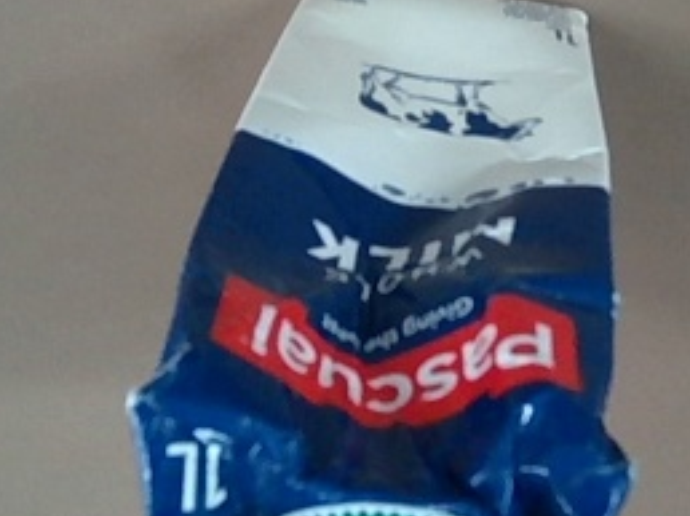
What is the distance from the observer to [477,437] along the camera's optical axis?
128 mm

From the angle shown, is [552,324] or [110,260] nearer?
[552,324]

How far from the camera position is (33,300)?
34.4 cm

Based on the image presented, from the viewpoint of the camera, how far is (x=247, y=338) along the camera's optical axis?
0.13 m

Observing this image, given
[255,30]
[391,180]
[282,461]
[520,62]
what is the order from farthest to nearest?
[255,30]
[520,62]
[391,180]
[282,461]

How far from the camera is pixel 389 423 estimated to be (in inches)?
5.30

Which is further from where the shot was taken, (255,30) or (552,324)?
(255,30)

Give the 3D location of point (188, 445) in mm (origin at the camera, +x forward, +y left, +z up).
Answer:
(121, 18, -21)

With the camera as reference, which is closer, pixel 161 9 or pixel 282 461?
pixel 282 461

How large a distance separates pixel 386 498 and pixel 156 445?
0.088 ft

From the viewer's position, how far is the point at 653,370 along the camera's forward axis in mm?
327

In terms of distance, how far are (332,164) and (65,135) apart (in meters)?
0.15

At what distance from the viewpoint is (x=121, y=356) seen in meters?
0.35

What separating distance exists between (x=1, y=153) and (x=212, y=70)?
0.07m

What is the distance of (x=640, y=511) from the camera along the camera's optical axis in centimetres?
35.8

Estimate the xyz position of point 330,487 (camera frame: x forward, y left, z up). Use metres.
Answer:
(0.120, 0.001, -0.026)

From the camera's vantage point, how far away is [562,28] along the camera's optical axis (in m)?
0.26

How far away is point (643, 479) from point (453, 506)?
25.2cm

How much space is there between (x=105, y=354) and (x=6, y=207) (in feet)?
0.19

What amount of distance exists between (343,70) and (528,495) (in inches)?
4.95

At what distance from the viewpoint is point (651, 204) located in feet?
0.97

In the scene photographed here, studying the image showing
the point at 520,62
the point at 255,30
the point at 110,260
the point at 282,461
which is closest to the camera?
the point at 282,461

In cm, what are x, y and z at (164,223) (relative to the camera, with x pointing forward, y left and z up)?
(32.3, 5.4, 1.1)
